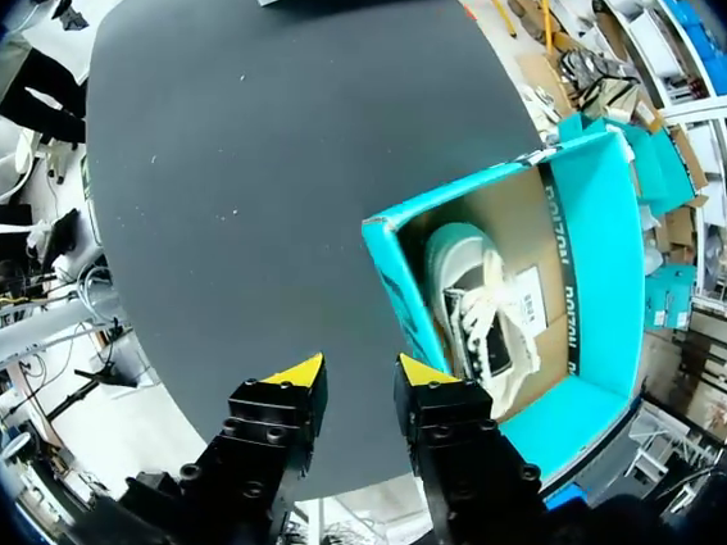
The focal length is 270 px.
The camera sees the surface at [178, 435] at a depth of 109 cm.
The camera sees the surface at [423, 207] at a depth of 15 cm.
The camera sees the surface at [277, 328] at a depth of 31 cm.
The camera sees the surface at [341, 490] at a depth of 37 cm.
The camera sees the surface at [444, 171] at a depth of 30 cm.
